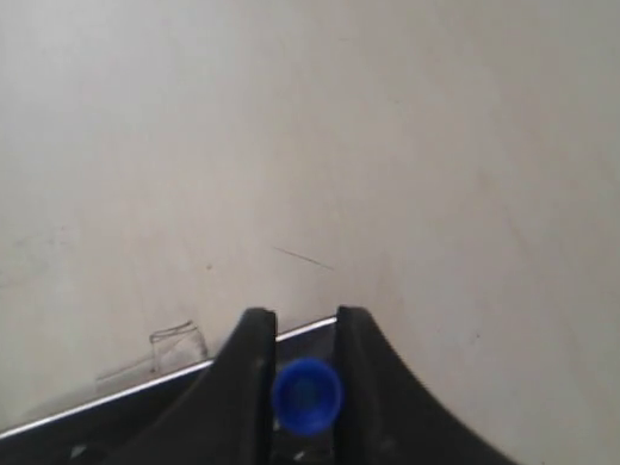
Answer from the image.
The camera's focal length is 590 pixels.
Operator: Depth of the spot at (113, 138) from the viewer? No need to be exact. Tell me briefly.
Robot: About 0.24 meters from the camera.
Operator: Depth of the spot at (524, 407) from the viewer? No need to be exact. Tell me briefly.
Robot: About 0.24 meters from the camera.
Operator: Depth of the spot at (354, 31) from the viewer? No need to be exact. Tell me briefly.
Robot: About 0.26 meters from the camera.
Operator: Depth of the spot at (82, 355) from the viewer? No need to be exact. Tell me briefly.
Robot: About 0.22 meters from the camera.
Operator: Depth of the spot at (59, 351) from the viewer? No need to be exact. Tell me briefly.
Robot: About 0.22 meters from the camera.
